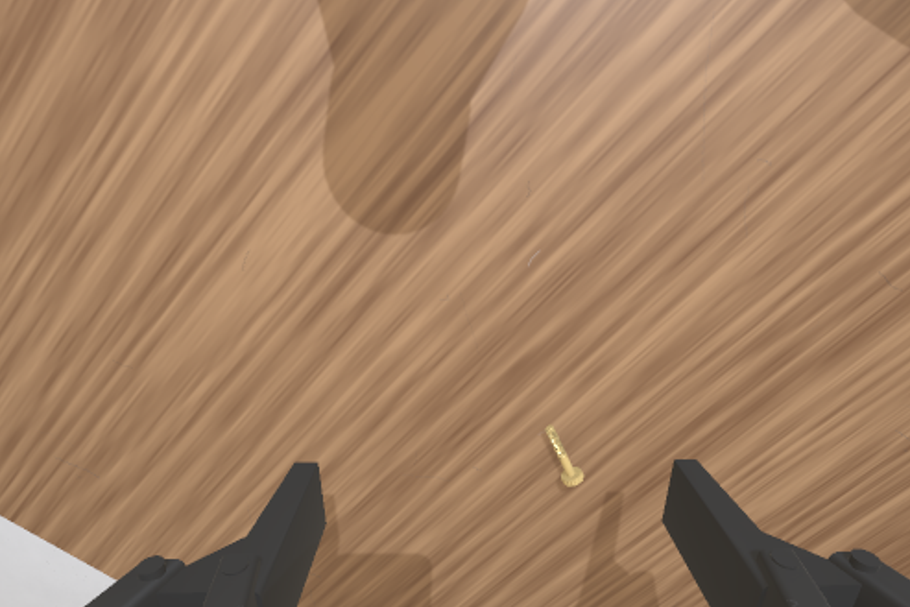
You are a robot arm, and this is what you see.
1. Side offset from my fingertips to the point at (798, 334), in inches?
3.7 inches right, more or less.
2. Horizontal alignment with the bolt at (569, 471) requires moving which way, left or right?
Right, no doubt.
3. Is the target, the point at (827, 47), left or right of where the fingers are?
Right, as far as I can tell.
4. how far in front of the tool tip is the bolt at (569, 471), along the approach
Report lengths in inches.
1.1 inches ahead.
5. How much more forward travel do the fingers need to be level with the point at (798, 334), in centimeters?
Something like 3.5 centimeters.
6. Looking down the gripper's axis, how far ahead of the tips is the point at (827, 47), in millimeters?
Approximately 36 millimeters.
